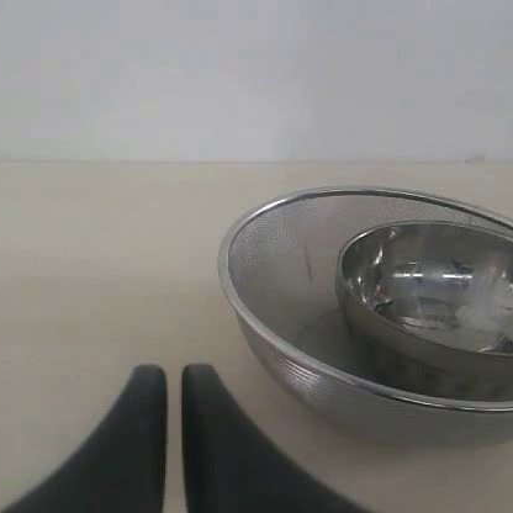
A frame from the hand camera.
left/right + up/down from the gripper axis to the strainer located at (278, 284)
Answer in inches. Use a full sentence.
To center the strainer located at (278, 284) on the tool axis, the gripper moves 2.5 inches right and 2.8 inches down.
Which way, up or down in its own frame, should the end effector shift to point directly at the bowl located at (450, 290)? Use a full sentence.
To aim directly at the bowl located at (450, 290), the end effector must shift, in its own frame, down.
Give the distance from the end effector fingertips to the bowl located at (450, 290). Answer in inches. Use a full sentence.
The gap between the jaw tips and the bowl located at (450, 290) is about 11.4 inches.
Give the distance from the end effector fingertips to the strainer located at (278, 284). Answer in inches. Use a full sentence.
The gap between the jaw tips and the strainer located at (278, 284) is about 10.7 inches.
